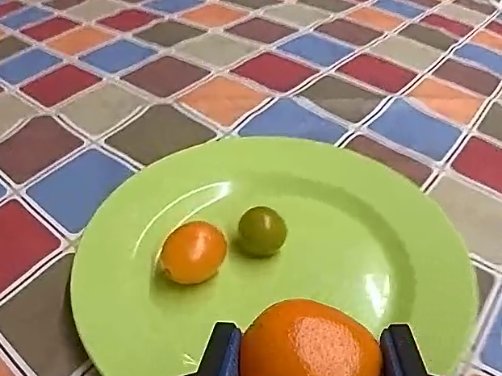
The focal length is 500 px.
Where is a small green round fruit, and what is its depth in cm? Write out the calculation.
Location: (260, 233)
Edges: (262, 206), (262, 257)
Apparent size = 257 - 206 = 51 px
Physical size ≈ 2.8 cm
Depth = focal length · physical size / apparent size = 500 · 2.8 / 51 = 27.5 cm
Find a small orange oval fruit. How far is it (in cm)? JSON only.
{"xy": [309, 364], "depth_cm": 10.6}
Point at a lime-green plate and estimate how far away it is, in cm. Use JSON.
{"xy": [372, 248], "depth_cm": 29.8}
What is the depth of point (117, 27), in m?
0.533
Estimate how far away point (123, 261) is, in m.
0.258
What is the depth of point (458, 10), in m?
0.699
